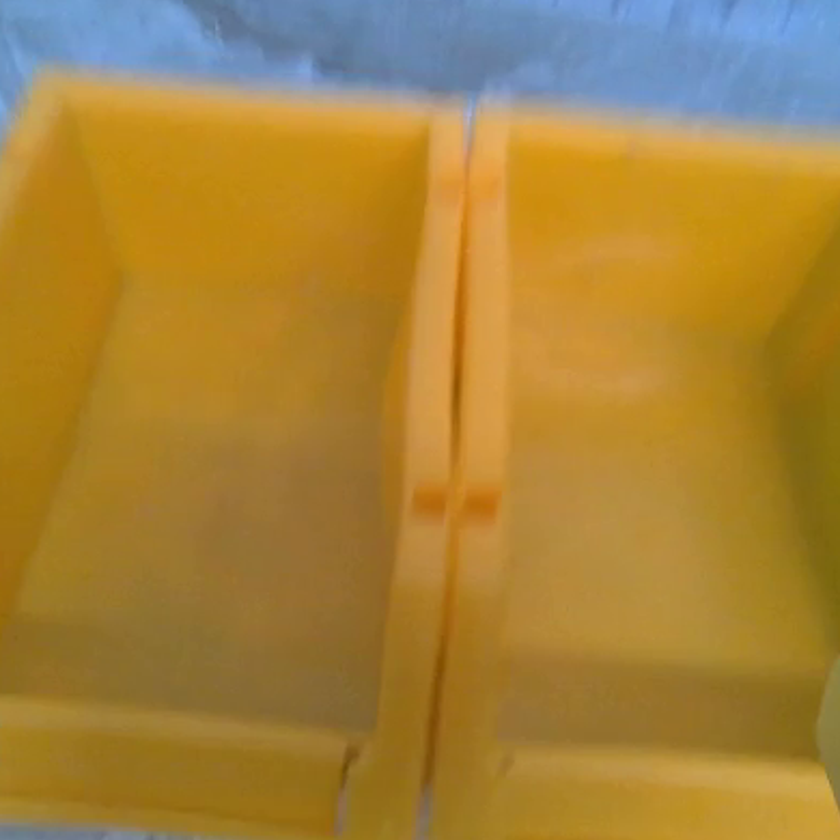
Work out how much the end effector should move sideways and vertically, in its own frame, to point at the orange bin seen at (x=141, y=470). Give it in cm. 7.5 left, 5.8 down
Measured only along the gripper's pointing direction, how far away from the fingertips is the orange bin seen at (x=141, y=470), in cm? 14.3
